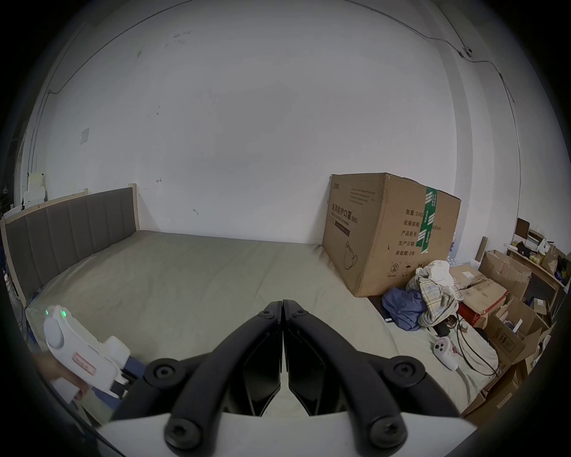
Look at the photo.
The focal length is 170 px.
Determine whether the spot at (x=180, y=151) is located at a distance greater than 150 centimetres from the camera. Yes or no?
no

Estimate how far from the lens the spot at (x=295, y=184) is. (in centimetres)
Estimated at 110.0 centimetres.

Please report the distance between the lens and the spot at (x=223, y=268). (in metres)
Its depth is about 0.747 metres.

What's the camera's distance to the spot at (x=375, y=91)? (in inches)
35.4 inches, roughly.

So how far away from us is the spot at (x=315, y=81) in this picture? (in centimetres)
I'd estimate 88.4 centimetres.

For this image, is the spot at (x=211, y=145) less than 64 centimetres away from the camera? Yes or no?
no

